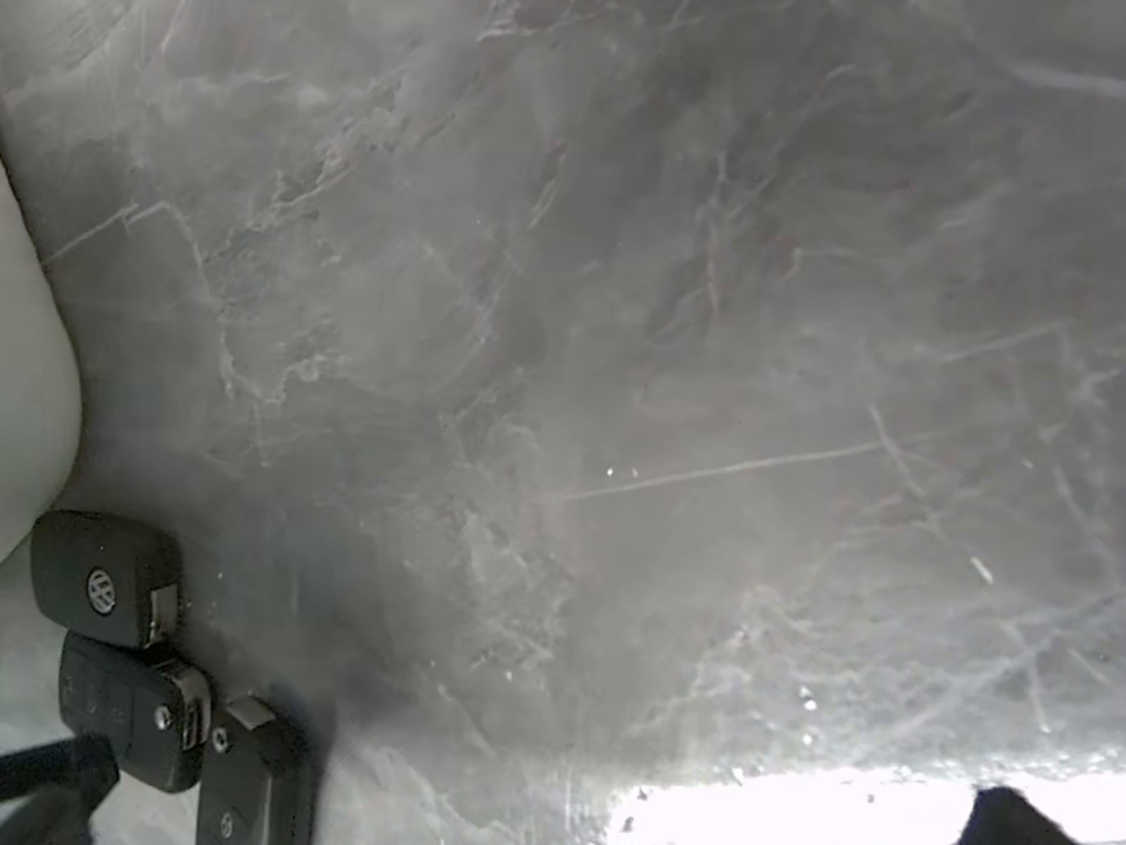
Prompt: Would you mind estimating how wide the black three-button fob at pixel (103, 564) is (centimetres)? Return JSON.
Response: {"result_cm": 3.6}

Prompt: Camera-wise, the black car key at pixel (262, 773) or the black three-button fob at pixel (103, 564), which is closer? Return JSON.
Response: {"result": "black car key"}

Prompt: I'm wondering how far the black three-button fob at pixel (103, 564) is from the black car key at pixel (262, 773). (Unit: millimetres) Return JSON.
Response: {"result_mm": 79}

